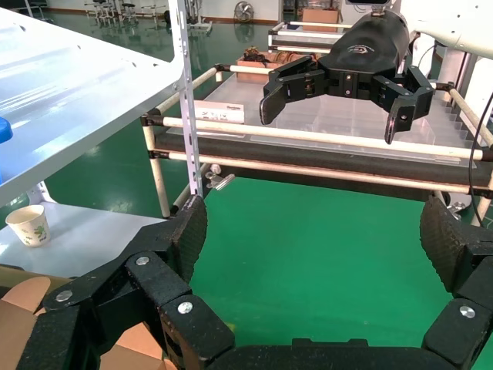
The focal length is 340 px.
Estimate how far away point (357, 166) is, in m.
0.995
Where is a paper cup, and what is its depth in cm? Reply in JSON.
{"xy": [25, 220], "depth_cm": 76.5}
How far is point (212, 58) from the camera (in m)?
3.639
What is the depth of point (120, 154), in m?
2.535
